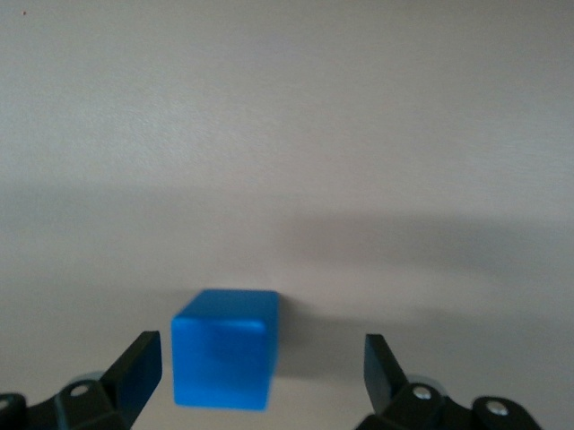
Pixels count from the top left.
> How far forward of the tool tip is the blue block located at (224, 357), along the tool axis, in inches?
About 0.3 in
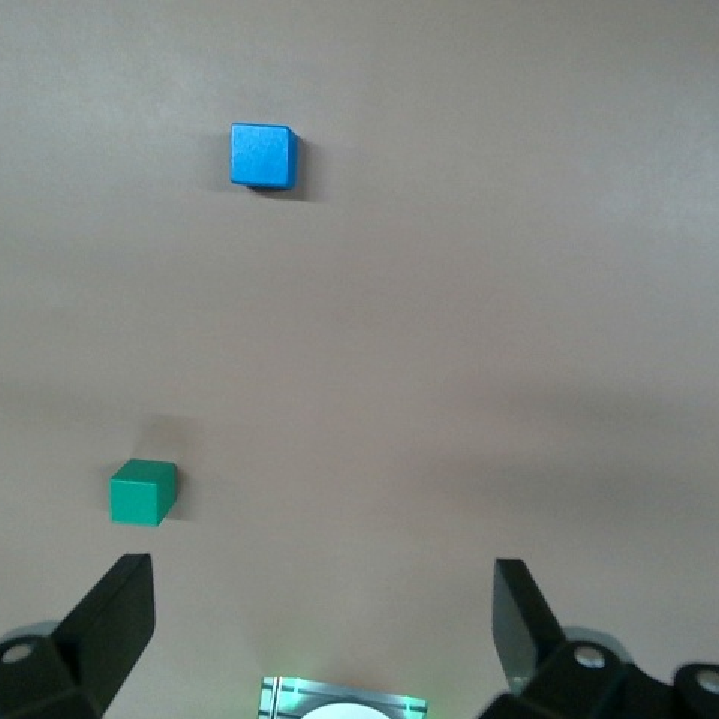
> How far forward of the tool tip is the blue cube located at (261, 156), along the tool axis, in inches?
About 13.9 in
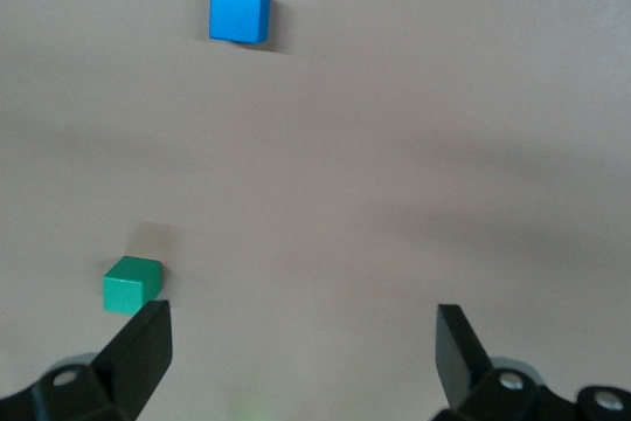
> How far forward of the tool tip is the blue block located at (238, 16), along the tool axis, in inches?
About 11.7 in
